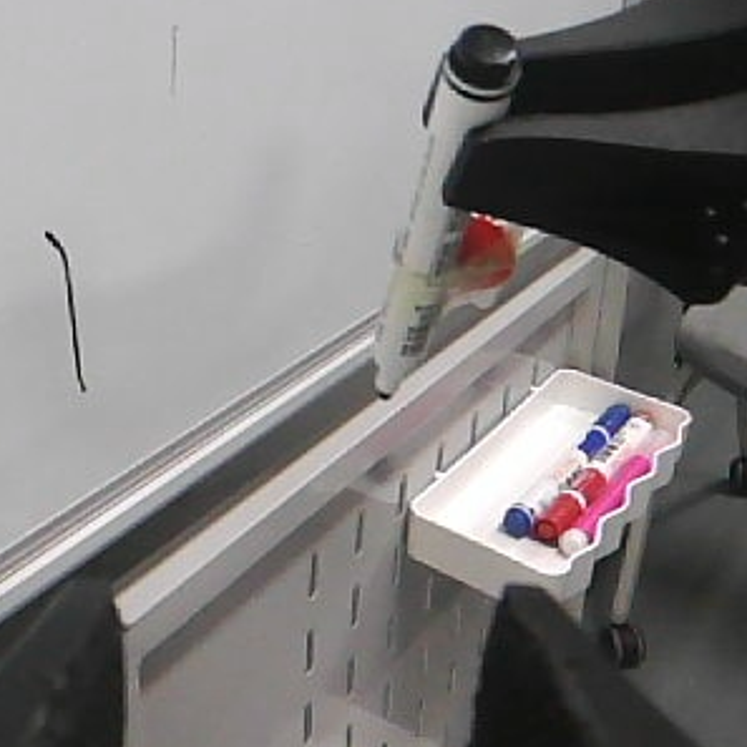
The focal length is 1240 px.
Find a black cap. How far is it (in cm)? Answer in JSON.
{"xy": [484, 59], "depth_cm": 24.7}
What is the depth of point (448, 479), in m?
0.654
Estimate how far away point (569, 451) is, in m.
0.707
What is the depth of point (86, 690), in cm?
9.2
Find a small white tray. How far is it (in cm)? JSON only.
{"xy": [453, 524], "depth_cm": 62.7}
